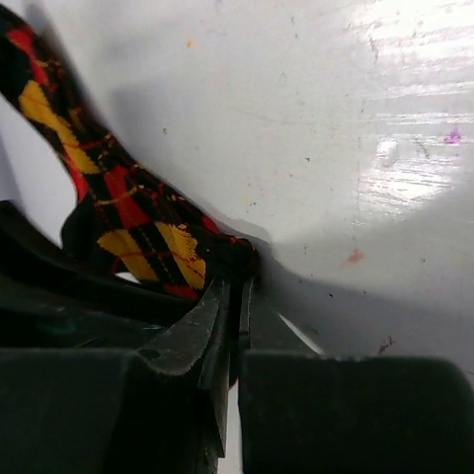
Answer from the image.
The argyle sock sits 8.4 cm from the gripper's fingertips.
